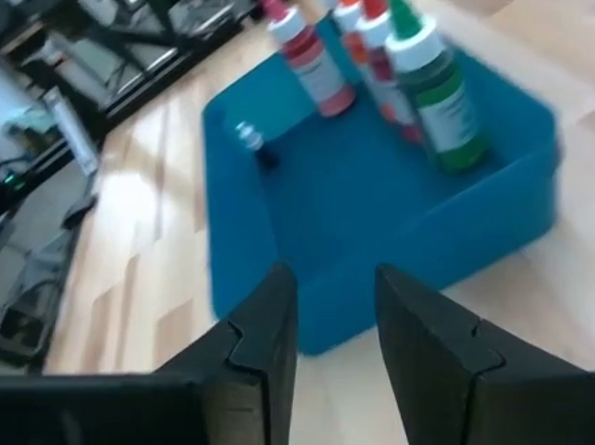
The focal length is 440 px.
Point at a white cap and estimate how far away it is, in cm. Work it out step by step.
Pixel: (414, 51)
Opposite edges: (390, 58), (438, 34)
Size in pixels = √((438 − 390)² + (58 − 34)²) = 54 px
Real size ≈ 2.6 cm
Depth = focal length × real size / size in pixels = 440 × 2.6 / 54 = 21.2 cm
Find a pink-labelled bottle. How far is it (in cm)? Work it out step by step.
Pixel: (315, 68)
Opposite edges: (287, 60), (320, 39)
Size in pixels = √((320 − 287)² + (60 − 39)²) = 39 px
Real size ≈ 3.1 cm
Depth = focal length × real size / size in pixels = 440 × 3.1 / 39 = 35.0 cm
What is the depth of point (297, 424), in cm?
23.9
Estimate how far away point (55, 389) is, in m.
0.04
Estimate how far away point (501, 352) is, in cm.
6.3
